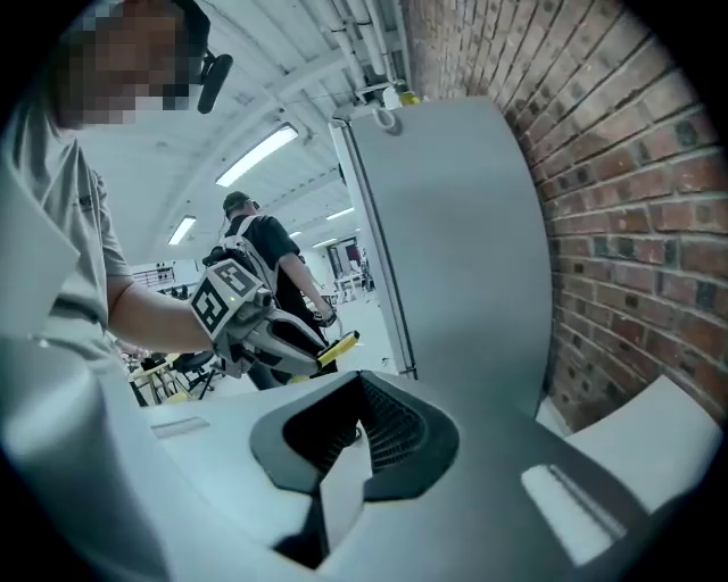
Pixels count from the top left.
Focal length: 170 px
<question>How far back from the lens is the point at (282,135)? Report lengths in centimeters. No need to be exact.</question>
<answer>roughly 121cm</answer>
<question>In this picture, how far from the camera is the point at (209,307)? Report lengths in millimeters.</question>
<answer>roughly 170mm</answer>
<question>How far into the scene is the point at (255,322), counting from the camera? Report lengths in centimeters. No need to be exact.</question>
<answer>roughly 20cm</answer>
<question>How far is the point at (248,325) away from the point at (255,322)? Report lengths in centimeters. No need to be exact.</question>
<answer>roughly 1cm</answer>
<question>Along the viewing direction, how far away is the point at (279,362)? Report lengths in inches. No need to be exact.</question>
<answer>roughly 8in</answer>
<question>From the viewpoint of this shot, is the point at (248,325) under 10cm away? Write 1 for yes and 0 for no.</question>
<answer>0</answer>
